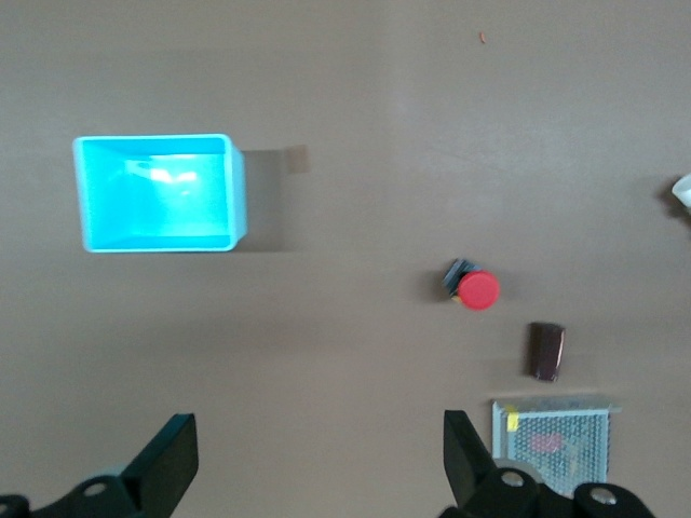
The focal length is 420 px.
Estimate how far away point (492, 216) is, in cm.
45.6
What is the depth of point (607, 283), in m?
0.463
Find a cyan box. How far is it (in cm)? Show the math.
Pixel: (236, 194)
Opposite edges: (159, 134), (161, 251)
Size in pixels = sqrt((161 - 159)^2 + (251 - 134)^2) = 117 px
Actual size ≈ 11.1 cm
Distance = focal length * actual size / size in pixels = 420 * 11.1 / 117 = 39.8 cm
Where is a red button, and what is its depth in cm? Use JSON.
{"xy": [476, 288], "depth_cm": 39.1}
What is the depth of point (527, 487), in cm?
10.1
